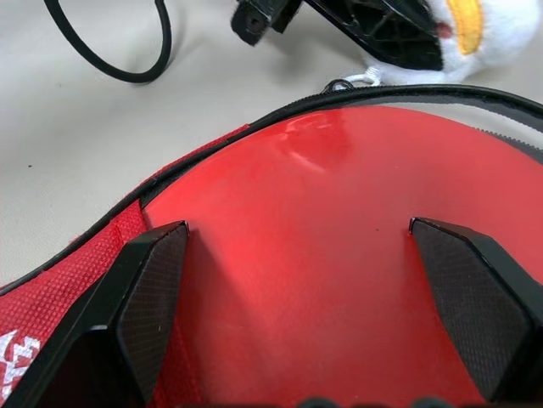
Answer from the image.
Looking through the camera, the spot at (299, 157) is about 11.7 cm away.
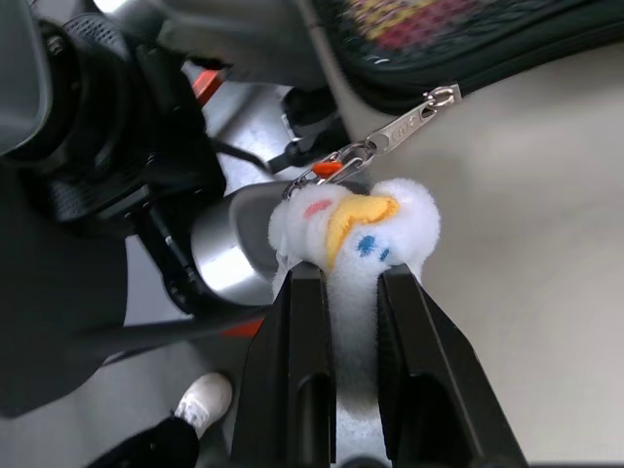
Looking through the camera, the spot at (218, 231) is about 25.3 cm away.
